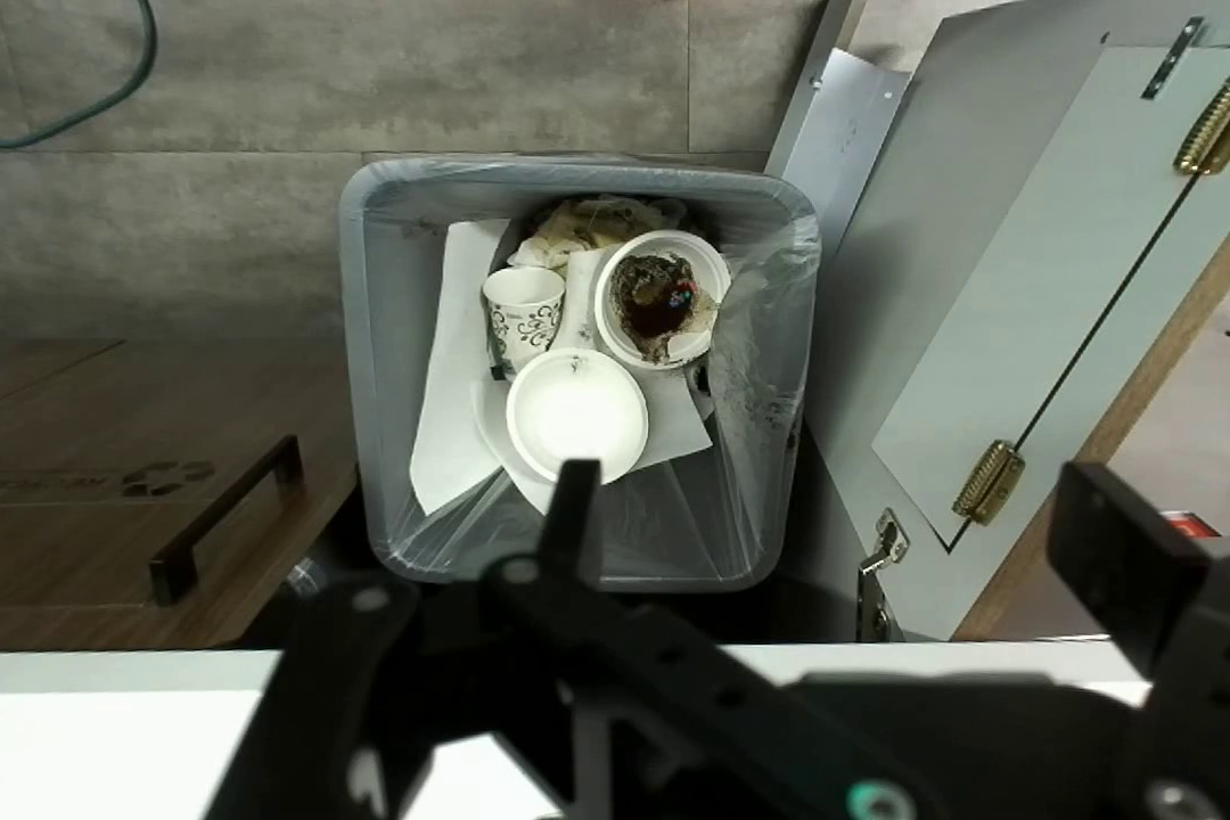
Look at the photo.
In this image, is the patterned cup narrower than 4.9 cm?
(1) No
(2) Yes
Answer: (1) No
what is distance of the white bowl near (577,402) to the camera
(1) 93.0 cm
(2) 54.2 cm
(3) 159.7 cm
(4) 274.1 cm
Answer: (1) 93.0 cm
